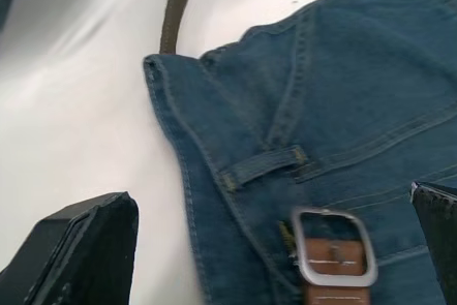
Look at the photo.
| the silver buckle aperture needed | 1.5 inches |
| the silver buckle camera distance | 7.4 inches |
